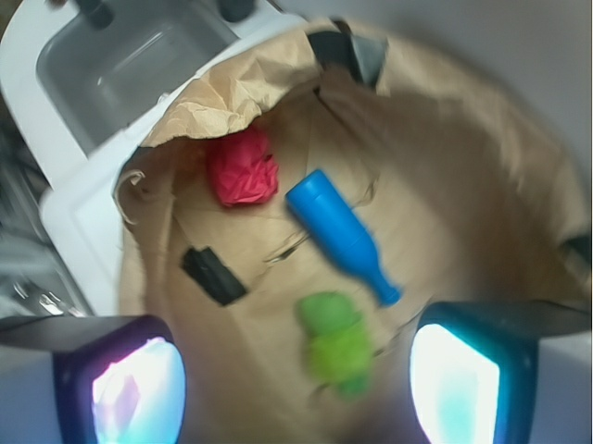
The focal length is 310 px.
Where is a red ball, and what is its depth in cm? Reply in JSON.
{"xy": [242, 167], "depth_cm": 20.6}
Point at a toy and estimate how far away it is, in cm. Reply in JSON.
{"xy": [335, 346], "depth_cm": 20.1}
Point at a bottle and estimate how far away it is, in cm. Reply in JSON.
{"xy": [341, 235], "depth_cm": 21.3}
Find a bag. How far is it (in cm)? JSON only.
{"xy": [482, 177], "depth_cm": 19.3}
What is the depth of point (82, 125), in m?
0.297
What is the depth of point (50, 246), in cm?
25.6
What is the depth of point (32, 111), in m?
0.301
